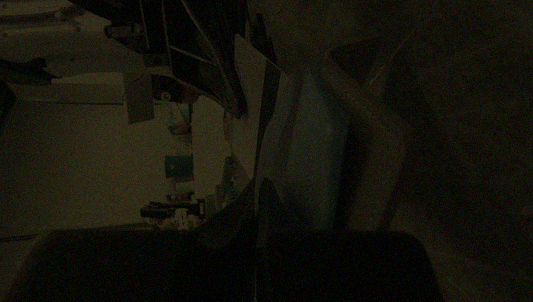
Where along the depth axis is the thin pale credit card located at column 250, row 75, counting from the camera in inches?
5.6 in.

